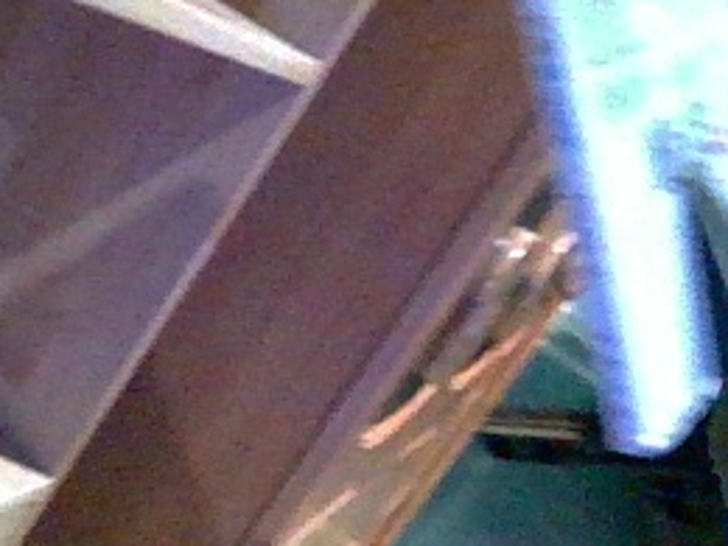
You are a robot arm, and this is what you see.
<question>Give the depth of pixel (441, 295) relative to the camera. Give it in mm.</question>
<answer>It's roughly 768 millimetres from the lens.</answer>
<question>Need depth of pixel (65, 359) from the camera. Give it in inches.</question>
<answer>About 28.9 inches.</answer>
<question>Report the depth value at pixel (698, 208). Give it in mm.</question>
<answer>It's roughly 283 millimetres from the lens.</answer>
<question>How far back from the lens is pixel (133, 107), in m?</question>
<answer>It's roughly 0.708 metres from the lens.</answer>
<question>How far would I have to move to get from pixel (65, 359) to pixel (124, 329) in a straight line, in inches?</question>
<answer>They're about 2.0 inches apart.</answer>
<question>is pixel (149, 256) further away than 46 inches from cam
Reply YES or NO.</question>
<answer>NO</answer>
